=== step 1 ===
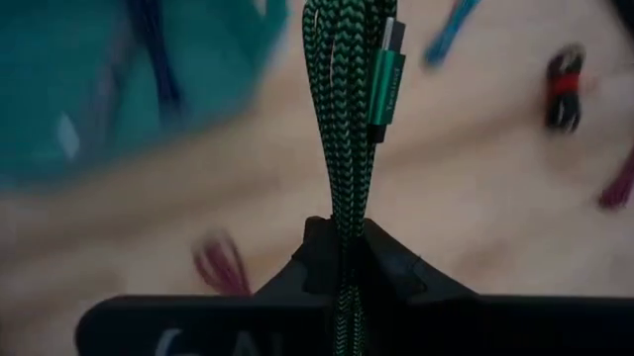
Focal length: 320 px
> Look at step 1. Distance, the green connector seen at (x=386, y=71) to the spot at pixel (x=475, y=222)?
331 mm
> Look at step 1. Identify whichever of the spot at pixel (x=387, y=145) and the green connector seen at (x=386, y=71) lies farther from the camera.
the spot at pixel (x=387, y=145)
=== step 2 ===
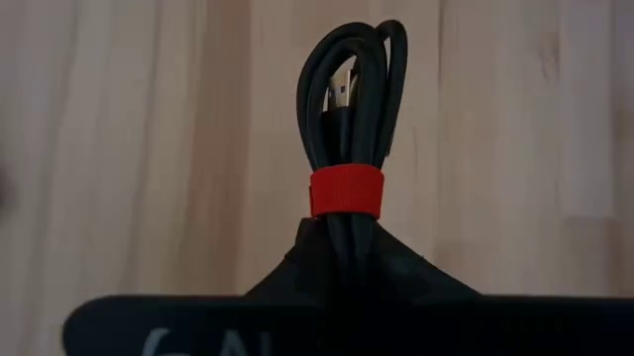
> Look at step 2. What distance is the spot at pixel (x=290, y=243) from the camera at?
168 mm
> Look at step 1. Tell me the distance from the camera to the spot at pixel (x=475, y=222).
363 mm
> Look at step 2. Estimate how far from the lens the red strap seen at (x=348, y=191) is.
90 mm
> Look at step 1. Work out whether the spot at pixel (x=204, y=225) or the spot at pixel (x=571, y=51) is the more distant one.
the spot at pixel (x=571, y=51)
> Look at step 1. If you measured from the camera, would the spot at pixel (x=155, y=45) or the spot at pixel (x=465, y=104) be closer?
the spot at pixel (x=155, y=45)
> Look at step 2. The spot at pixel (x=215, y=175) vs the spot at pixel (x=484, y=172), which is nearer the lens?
the spot at pixel (x=215, y=175)
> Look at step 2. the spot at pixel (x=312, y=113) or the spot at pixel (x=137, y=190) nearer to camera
the spot at pixel (x=312, y=113)
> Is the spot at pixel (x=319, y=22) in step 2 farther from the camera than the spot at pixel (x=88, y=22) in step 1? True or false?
false
